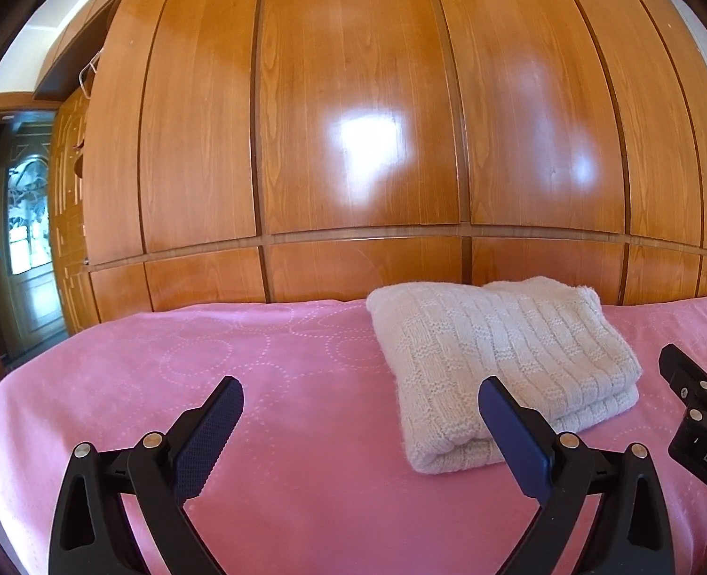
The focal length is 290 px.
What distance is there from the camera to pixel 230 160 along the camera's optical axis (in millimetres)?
548

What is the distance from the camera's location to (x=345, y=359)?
0.35 m

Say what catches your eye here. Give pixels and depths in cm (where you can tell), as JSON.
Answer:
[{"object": "cream knitted sweater", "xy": [497, 356], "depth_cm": 23.2}, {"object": "pink blanket", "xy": [267, 352], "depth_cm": 37.1}, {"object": "wooden wardrobe", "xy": [356, 125], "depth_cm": 49.4}, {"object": "patterned glass door", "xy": [25, 216]}]

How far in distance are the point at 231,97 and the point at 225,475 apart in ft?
2.23

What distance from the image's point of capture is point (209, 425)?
78 mm

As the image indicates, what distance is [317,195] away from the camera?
0.54m

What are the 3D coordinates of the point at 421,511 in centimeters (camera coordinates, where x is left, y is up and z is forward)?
(-4.2, -14.2, 14.1)

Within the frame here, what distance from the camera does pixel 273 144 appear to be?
52.9cm

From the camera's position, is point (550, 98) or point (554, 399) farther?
point (550, 98)

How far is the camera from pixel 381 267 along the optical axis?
1.800 feet

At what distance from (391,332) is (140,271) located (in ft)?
2.37

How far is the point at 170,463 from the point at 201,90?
757mm

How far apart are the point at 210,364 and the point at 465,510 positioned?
339mm

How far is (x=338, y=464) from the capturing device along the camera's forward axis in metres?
0.19

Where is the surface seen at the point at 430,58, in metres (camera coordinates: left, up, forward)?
(-0.148, 0.460, 0.433)

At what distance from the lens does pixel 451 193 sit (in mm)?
491

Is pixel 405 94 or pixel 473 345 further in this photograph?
pixel 405 94
